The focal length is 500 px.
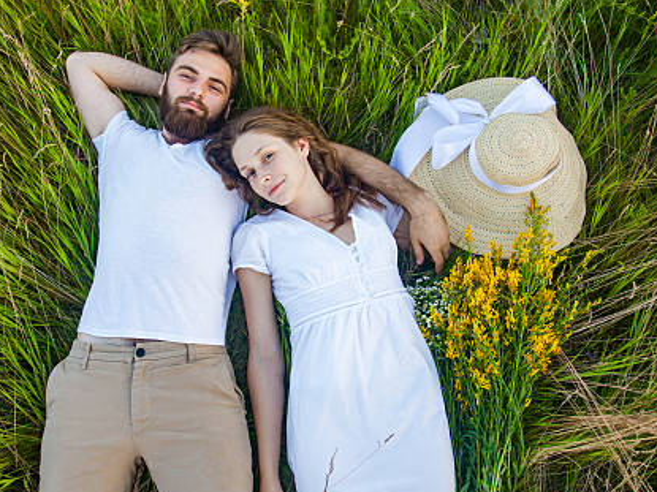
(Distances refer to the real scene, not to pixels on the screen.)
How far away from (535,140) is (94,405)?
7.80 feet

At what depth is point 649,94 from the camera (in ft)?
9.39

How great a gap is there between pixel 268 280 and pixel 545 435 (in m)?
1.53

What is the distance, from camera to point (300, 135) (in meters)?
2.67

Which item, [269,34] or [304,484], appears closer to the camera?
[304,484]

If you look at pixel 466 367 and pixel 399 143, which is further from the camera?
pixel 399 143

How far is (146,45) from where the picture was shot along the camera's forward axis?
3.04 m

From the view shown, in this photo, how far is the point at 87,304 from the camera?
2.47 m

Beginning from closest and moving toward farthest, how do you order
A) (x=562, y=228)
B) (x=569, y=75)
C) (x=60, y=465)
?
(x=60, y=465) → (x=562, y=228) → (x=569, y=75)

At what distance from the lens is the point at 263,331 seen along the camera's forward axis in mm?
2497

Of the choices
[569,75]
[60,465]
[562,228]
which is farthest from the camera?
[569,75]

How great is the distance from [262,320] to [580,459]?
164 centimetres

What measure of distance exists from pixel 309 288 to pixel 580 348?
146cm

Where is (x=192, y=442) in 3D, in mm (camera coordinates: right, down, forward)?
(-628, 900, 2241)

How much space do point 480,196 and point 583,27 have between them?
137 centimetres

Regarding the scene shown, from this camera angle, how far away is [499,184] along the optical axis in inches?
95.9

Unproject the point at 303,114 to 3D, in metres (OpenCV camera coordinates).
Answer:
(-0.16, -0.80, 3.01)

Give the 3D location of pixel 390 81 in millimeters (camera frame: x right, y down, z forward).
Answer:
(358, -972, 2943)

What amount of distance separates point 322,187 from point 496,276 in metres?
1.01

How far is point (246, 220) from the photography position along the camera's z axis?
9.35ft

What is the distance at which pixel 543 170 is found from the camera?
2355 mm

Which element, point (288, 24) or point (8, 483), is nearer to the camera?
point (8, 483)

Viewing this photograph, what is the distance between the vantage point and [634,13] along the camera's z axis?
9.56ft
